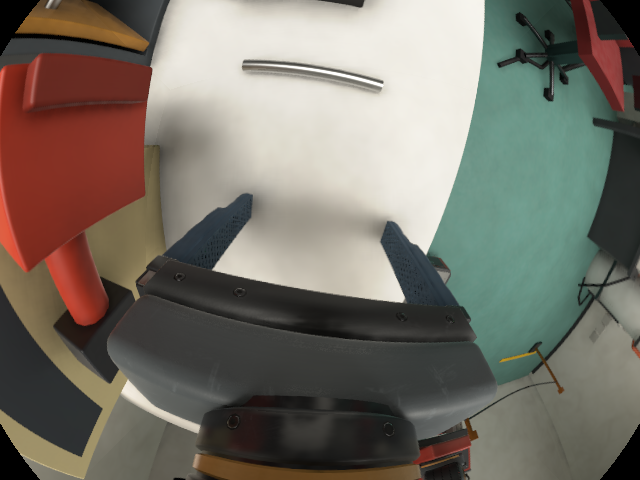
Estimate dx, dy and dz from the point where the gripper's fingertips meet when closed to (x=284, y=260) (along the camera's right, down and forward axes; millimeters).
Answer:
(-37, 43, 31)

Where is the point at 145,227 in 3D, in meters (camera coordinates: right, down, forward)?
(-0.186, -0.013, 0.186)

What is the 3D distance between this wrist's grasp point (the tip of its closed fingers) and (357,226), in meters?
0.04

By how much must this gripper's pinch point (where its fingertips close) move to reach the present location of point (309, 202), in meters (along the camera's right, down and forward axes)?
(-0.009, -0.015, 0.001)

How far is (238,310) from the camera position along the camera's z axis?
63 mm

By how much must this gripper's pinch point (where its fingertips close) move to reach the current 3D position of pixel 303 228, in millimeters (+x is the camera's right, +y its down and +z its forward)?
(-15, 9, 13)

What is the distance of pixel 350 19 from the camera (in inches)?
4.97

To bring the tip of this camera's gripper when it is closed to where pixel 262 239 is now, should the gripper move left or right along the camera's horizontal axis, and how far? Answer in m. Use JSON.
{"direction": "left", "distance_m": 0.059}

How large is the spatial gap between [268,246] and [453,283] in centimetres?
147.6

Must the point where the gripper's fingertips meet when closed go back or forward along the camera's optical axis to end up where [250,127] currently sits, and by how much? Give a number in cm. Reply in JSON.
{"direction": "back", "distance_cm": 3.1}

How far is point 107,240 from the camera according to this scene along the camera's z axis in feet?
0.43

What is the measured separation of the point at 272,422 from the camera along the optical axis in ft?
0.10

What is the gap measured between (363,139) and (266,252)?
0.493 feet

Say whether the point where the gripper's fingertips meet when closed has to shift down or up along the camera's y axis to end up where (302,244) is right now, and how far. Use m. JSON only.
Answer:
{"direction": "down", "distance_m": 0.025}

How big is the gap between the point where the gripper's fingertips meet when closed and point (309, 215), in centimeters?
1.2

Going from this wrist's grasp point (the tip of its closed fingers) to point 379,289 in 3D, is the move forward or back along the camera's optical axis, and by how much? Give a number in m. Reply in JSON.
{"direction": "forward", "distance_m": 0.047}

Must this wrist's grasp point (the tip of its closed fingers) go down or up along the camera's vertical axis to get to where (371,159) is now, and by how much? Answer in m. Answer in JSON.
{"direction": "up", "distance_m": 0.052}

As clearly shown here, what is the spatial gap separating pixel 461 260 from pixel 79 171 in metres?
1.55

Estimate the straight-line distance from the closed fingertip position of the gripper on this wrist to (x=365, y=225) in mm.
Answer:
48

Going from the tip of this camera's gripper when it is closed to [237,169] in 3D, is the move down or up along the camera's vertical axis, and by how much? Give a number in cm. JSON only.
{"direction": "up", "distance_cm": 4.6}
